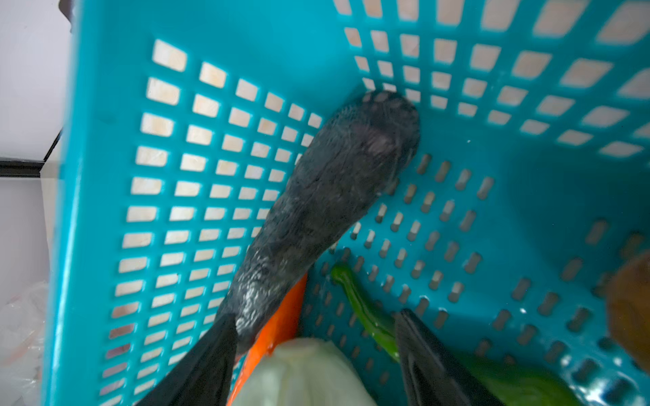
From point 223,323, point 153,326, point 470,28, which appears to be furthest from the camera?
point 153,326

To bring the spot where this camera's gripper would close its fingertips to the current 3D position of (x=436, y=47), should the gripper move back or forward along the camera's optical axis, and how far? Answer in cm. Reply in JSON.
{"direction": "back", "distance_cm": 2.3}

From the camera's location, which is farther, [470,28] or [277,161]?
[277,161]

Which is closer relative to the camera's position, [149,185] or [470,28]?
[470,28]

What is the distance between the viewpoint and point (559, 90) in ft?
0.213

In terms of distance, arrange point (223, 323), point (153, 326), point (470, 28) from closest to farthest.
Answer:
point (470, 28)
point (223, 323)
point (153, 326)

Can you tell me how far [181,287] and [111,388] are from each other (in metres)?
0.058

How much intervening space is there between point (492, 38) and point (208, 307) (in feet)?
0.537

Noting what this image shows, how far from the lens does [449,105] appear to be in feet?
0.302

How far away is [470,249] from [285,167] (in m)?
0.098

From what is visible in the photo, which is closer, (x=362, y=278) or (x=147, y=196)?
(x=147, y=196)

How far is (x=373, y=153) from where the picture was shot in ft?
0.301

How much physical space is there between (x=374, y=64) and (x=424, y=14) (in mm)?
31

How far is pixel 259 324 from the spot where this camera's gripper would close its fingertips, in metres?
0.039

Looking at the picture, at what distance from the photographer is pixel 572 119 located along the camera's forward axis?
0.072 metres

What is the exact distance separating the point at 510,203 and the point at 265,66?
0.381 feet

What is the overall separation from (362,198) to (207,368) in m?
0.076

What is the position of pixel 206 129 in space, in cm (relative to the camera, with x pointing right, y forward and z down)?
(-4.4, 9.3, -2.4)

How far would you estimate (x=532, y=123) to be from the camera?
0.263 feet

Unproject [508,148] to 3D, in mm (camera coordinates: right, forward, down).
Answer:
(80, 95, -17)

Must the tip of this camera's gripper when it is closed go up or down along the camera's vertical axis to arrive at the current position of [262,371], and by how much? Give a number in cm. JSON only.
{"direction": "down", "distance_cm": 2.7}

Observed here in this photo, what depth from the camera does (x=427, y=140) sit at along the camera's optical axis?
111mm

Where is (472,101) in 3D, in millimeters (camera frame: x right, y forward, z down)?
(58, 84, -32)

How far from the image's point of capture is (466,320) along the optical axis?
104 millimetres

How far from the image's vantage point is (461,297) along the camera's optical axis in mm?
105

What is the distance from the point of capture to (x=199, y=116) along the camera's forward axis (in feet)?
0.292

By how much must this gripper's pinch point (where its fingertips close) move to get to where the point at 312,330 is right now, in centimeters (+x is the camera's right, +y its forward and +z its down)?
(-0.1, 5.3, 3.3)
